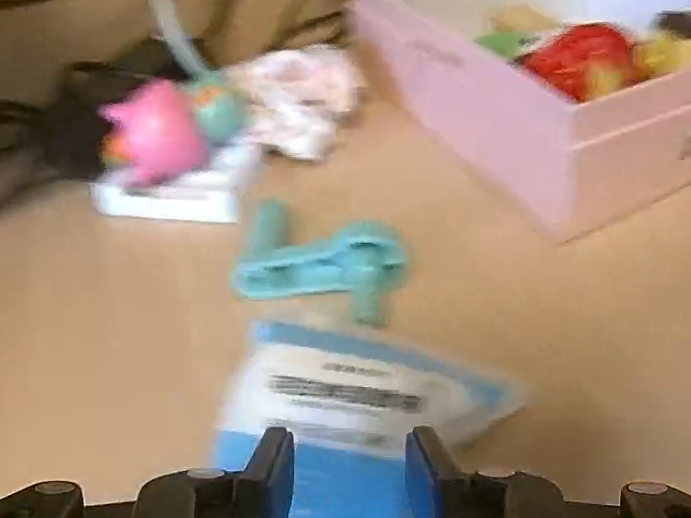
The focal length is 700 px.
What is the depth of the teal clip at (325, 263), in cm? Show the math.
Physical span ≈ 6.9 cm
Opposite edges: (245, 245), (401, 281)
Span in the image = √((401 - 245)² + (281 - 245)²) = 160 px
Depth = focal length × physical span / span in the image = 700 × 6.9 / 160 = 30.2 cm
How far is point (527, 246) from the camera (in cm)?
29.8
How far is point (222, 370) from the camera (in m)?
0.27
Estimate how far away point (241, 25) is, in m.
0.44
